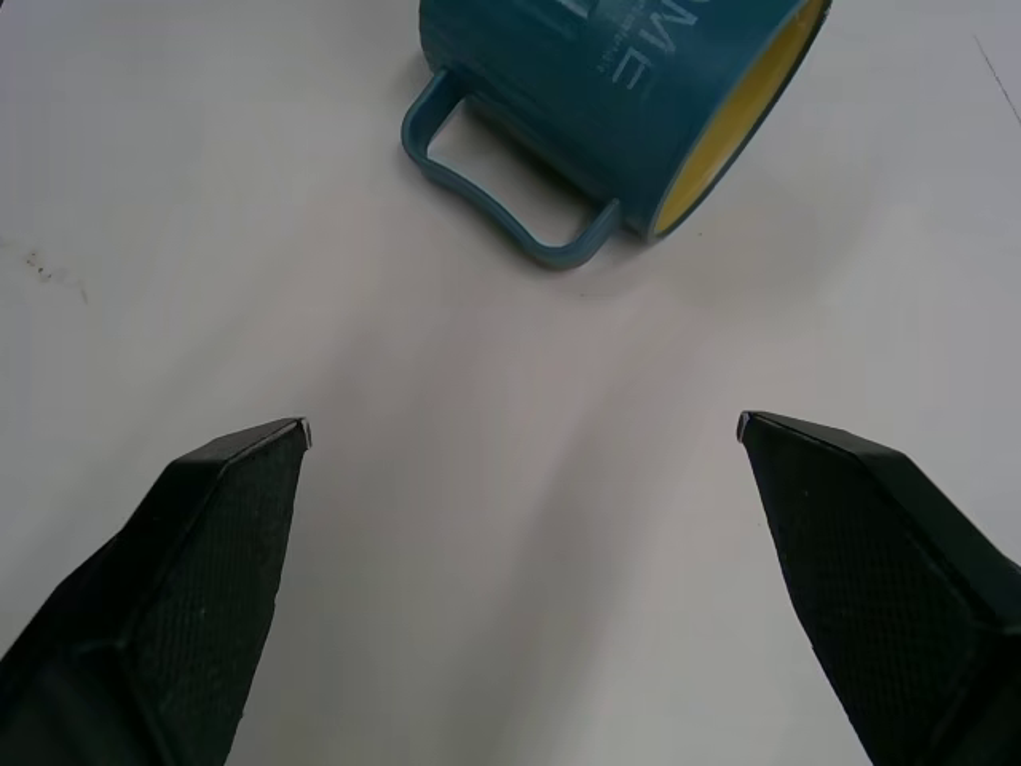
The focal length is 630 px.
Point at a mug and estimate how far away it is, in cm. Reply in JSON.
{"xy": [640, 96], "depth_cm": 15.1}
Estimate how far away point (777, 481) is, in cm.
9.2
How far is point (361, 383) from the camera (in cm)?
17.5
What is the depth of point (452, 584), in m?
0.16
